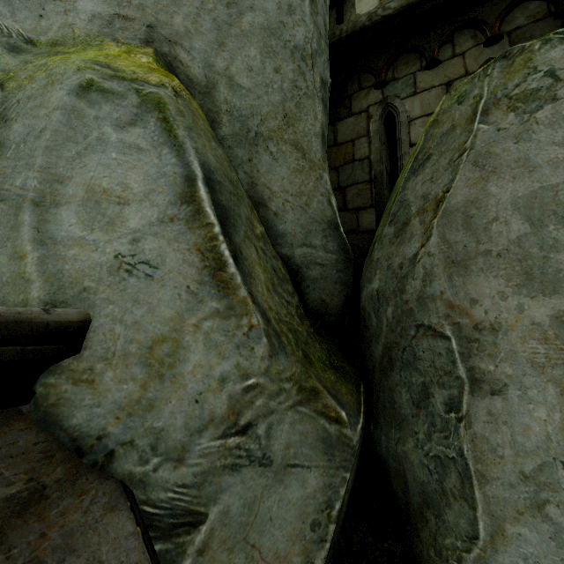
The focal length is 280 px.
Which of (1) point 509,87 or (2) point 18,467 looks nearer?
(2) point 18,467

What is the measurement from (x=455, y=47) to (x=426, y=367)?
11.5 ft

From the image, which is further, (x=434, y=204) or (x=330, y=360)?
(x=330, y=360)

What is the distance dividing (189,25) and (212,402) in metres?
2.50

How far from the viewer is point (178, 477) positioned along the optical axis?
1.05 metres

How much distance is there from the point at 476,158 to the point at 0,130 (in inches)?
92.0

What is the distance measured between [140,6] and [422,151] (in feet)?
7.08

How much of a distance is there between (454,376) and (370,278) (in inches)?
32.3

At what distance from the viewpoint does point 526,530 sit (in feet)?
3.38

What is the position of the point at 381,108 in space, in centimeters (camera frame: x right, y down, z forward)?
(116, -203, 331)

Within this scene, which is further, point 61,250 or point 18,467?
point 61,250

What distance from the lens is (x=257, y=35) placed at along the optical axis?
2.12 m

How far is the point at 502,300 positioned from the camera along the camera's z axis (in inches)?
46.4

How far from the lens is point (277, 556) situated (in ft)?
3.82

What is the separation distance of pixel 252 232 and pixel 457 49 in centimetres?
323

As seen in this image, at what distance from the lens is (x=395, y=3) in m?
3.11

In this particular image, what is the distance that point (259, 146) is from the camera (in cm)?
217

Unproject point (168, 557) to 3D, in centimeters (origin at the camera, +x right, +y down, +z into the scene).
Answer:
(-41, 99, 101)

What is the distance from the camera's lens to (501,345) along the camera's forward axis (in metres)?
1.16

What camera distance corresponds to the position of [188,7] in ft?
6.61

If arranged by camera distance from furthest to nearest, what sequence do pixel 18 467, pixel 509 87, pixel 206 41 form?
pixel 206 41 → pixel 509 87 → pixel 18 467

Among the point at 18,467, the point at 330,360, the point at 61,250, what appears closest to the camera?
the point at 18,467

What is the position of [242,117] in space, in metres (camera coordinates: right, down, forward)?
(-0.29, -1.23, 2.12)
